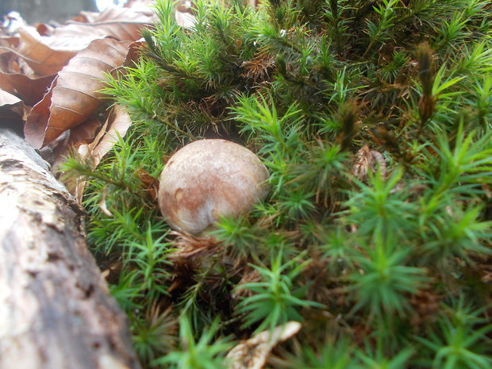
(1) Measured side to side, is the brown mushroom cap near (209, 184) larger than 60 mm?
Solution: No
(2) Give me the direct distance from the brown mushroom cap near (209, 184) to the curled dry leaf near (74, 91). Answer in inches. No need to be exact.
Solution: I'd say 4 in.
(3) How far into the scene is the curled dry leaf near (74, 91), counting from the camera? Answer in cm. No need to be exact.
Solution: Around 21 cm.
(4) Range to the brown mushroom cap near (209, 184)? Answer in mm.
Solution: Estimated at 155 mm.
